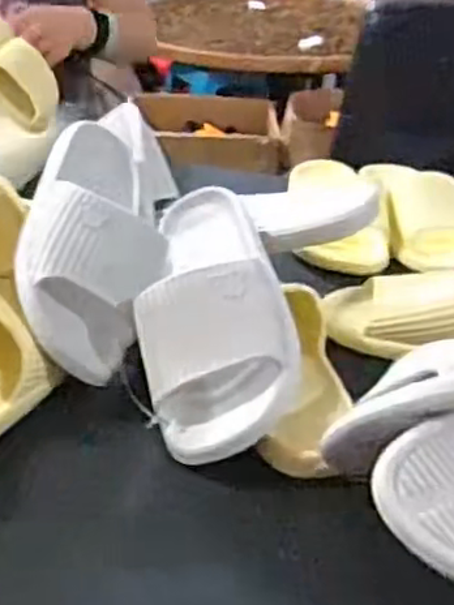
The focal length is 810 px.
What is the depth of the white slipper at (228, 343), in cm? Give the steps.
Opposite edges: (172, 205), (252, 446)
Physical size across the view ≈ 19.9 cm
Apparent size = √((252 - 172)² + (446 - 205)²) = 254 px
Distance = focal length × physical size / apparent size = 810 × 19.9 / 254 = 63.5 cm
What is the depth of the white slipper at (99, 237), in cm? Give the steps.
Opposite edges: (130, 150), (44, 350)
Physical size across the view ≈ 18.0 cm
Apparent size = √((130 - 44)² + (350 - 150)²) = 218 px
Distance = focal length × physical size / apparent size = 810 × 18.0 / 218 = 66.9 cm
